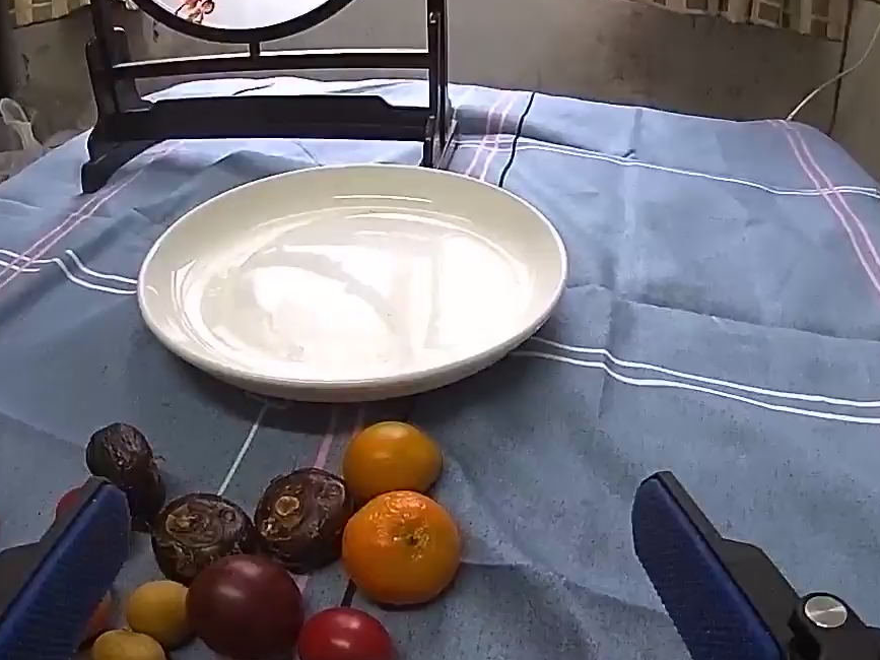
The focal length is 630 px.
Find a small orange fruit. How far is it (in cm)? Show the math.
Position in the image: (400, 541)
Endpoints: (342, 548), (460, 548)
Apparent size = 460 - 342 = 118 px
True size ≈ 4.2 cm
Depth = focal length × true size / apparent size = 630 × 4.2 / 118 = 22.4 cm
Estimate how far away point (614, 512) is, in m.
0.243
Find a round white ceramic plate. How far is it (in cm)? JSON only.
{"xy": [366, 279], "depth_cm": 39.3}
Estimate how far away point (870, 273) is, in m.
0.365
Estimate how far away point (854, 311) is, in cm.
33.6
